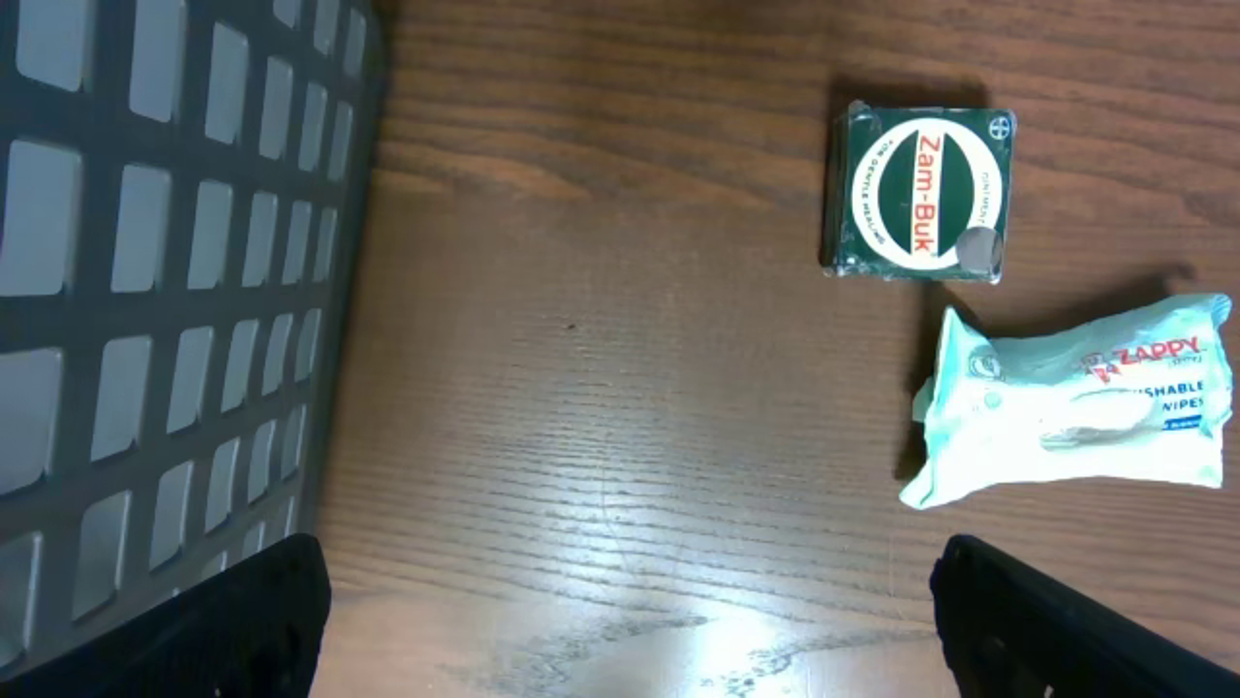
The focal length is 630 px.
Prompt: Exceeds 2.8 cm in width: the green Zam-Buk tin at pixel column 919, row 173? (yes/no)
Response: yes

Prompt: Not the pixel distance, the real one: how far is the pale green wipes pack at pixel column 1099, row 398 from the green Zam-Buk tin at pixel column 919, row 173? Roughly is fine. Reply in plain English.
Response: Close to 10 cm.

